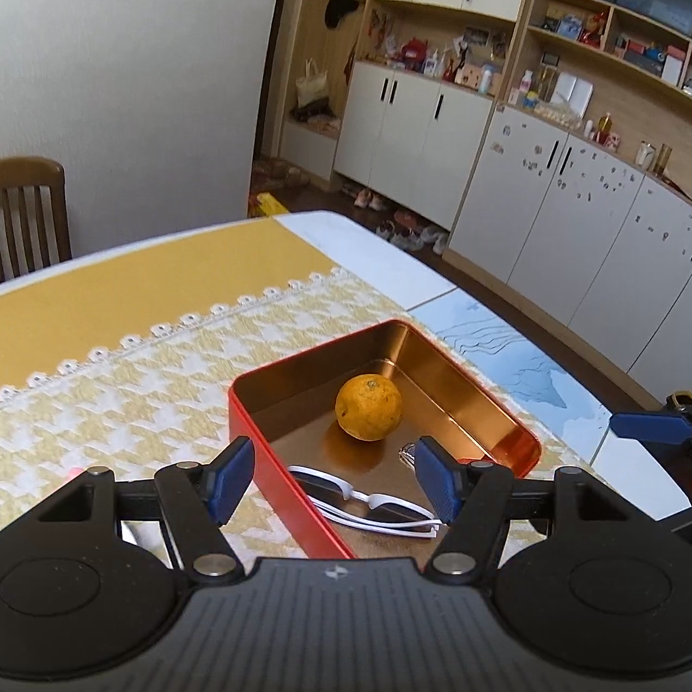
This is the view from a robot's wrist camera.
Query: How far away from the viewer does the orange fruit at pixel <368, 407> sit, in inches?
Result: Depth: 11.9 in.
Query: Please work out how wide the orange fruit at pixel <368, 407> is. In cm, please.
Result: Roughly 5.1 cm.
